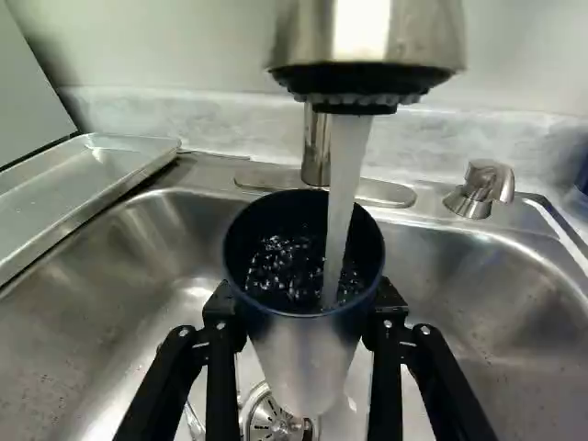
### How do the spot at column 536, row 284 and the cup at column 304, row 362 compare, which is closer to the camera?
Pretty sure it's the cup at column 304, row 362.

### How far away from the viewer does the spot at column 74, row 152 sit, in cm?
Maybe 39.8cm.

### Depth-wise, how much farther is the steel sink at column 139, row 265 than the spot at column 62, row 288, in cm?
Approximately 9.3cm.

### Nearer to camera: the spot at column 223, row 393, or the spot at column 141, row 148?
It looks like the spot at column 223, row 393 is nearer.

### Give the depth of the spot at column 422, row 262 relative to the camera. Give it in cm.
Roughly 29.9cm.

### How far is the steel sink at column 139, row 265 located from the cup at column 304, row 362, in cm?
Roughly 34.5cm in a straight line.

